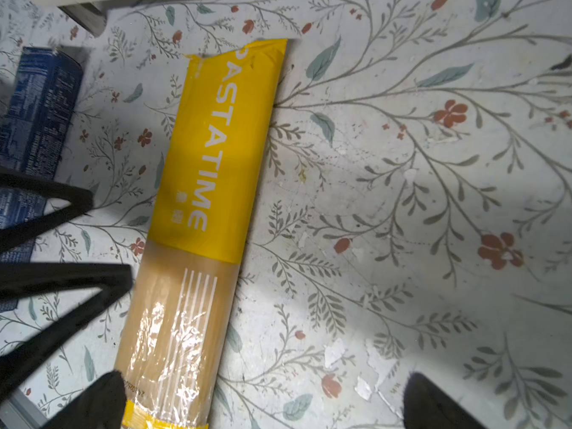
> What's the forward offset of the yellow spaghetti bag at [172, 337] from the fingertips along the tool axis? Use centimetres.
~8 cm
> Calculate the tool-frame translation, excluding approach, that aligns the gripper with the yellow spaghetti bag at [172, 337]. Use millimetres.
65 mm to the left, then 61 mm down
